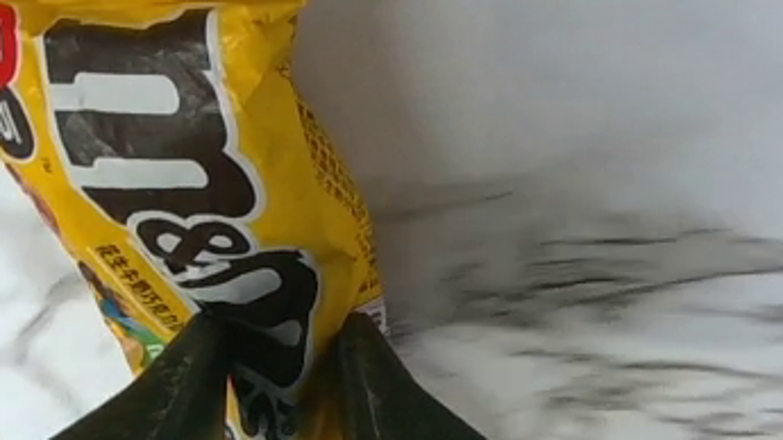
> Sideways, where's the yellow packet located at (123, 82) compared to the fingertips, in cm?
Left 1.7 cm
